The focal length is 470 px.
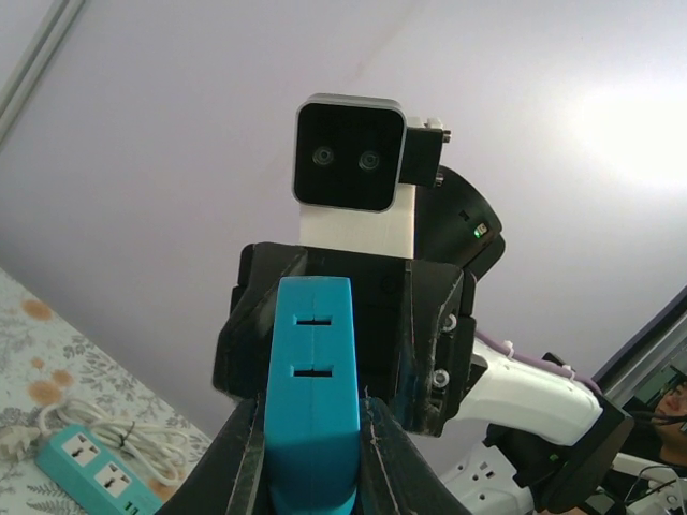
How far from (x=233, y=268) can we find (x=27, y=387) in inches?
12.75

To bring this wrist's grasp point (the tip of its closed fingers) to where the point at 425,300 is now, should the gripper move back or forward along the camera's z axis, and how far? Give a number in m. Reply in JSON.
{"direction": "forward", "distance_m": 0.074}

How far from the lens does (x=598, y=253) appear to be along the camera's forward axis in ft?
2.36

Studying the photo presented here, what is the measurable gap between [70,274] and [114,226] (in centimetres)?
11.6

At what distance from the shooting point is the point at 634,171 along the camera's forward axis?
2.305ft

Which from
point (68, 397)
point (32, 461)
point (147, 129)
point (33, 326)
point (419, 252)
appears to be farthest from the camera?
point (147, 129)

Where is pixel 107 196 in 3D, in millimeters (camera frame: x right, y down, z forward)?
(-387, -99, 727)

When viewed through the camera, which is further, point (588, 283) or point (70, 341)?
point (588, 283)

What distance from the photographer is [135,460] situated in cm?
56.4

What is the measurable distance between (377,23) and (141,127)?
0.40 meters

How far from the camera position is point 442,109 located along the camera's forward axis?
2.292 feet

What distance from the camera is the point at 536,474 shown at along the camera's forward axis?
1.484ft

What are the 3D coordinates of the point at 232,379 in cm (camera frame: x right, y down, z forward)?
(-3.3, 3.6, 13.5)

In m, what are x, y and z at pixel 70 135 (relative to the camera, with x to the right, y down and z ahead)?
(-0.448, -0.200, 0.719)

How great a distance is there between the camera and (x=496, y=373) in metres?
0.36

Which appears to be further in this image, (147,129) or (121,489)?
(147,129)

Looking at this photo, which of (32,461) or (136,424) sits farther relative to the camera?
(136,424)

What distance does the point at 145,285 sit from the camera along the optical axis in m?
0.74

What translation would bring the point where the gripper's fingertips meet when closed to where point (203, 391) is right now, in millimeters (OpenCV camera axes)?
(-227, 188, 659)

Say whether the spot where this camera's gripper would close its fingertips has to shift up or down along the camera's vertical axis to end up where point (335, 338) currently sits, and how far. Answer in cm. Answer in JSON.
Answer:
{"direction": "up", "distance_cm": 1.8}

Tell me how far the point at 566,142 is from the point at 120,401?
29.50 inches

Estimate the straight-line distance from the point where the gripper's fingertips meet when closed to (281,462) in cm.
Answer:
2.2

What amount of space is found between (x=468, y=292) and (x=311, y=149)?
91 millimetres

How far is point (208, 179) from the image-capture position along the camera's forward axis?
717mm

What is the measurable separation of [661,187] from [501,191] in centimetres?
22.2

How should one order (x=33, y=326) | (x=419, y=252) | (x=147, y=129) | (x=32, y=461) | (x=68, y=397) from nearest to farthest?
(x=419, y=252)
(x=32, y=461)
(x=68, y=397)
(x=33, y=326)
(x=147, y=129)

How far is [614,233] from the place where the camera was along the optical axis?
2.345 ft
